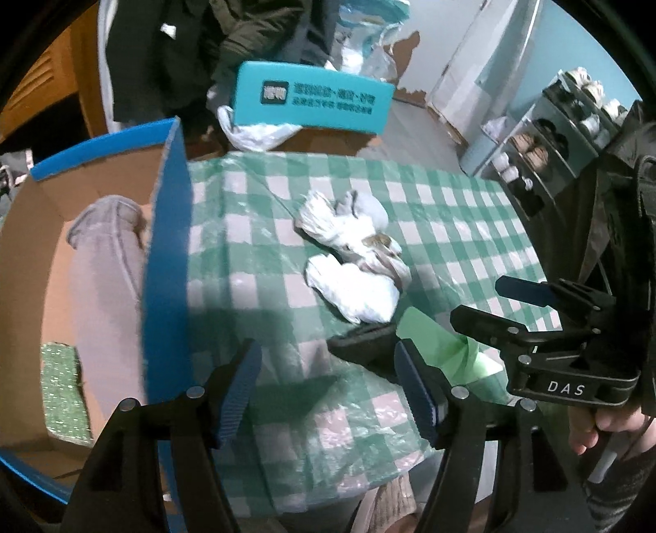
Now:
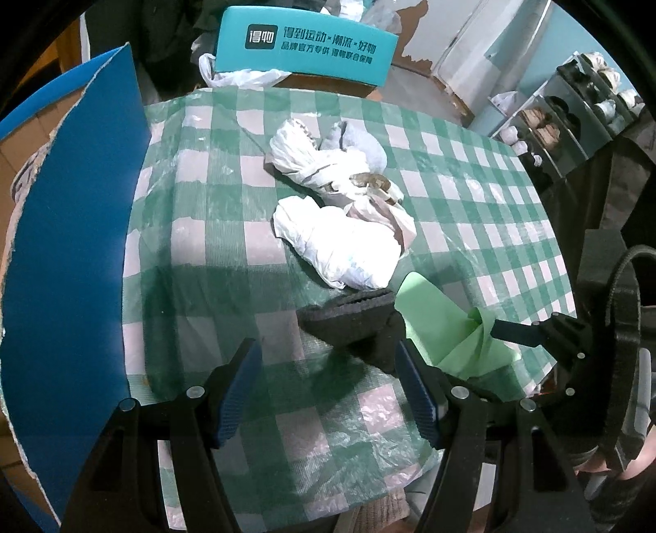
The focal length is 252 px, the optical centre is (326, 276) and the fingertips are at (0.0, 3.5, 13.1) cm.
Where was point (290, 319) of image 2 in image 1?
[322, 346]
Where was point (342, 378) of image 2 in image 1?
[360, 387]
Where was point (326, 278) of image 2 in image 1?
[347, 316]
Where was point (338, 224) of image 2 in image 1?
[355, 276]
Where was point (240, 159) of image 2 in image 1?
[275, 222]
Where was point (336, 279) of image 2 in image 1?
[354, 316]
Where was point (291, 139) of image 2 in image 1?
[317, 210]
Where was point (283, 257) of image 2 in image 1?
[314, 301]
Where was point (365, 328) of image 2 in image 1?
[377, 350]
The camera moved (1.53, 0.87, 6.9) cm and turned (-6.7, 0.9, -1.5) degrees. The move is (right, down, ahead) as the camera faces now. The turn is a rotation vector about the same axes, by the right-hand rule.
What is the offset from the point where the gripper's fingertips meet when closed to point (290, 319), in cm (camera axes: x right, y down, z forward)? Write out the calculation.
Same point in image 1: (322, 346)
Lens distortion: small
With the camera's turn undone = (322, 346) rotated by (6.7, -0.9, 1.5) degrees = (317, 315)
Disparity in x = 317 - 290 = 27 px
Pixels from centre = 317 - 326 = -9 px
Depth = (focal length * move right - pixels from centre * move ahead) / disparity = (252 * 1.53 - (-9) * 6.9) / 27 = (385.56 - (-62.1)) / 27 = 447.66 / 27 = 16.6 cm
Right of the camera = (x - centre x) * depth / focal length = (290 - 326) * 16.6 / 252 = -2.4 cm
Down from the camera = (y - centre y) * depth / focal length = (319 - 276) * 16.6 / 252 = 2.8 cm
From the fingertips = (right, down, depth) - fingertips = (-2.4, 2.8, 16.6) - (0.0, 3.5, 13.1) = (-2.4, -0.7, 3.5) cm
Between the fingers? no
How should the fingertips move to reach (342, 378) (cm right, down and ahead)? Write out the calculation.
Same point in image 1: (360, 387)
Lens distortion: too large to triangulate
Depth ~ 16.6 cm
Right of the camera ~ 1.1 cm
Down from the camera ~ 7.1 cm
From the fingertips = (right, down, depth) - fingertips = (1.1, 7.1, 16.6) - (0.0, 3.5, 13.1) = (1.1, 3.6, 3.5) cm
Between the fingers? no
